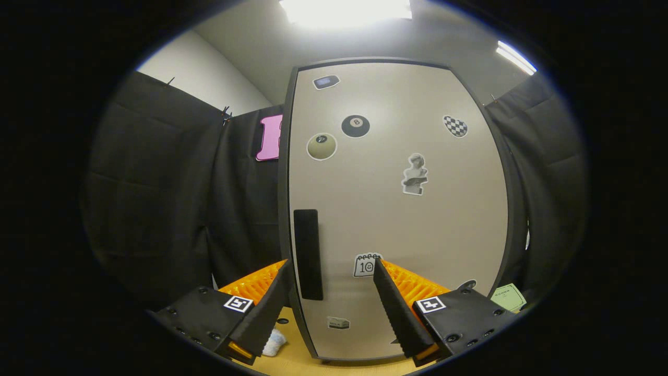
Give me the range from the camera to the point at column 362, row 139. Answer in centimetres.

23.4 cm

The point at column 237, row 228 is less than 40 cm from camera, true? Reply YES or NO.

NO

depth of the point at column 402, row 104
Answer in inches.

9.0 in

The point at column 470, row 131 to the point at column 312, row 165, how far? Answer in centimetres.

27.9 cm

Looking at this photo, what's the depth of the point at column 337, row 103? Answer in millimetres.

251 mm

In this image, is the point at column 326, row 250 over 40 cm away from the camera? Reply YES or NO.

NO

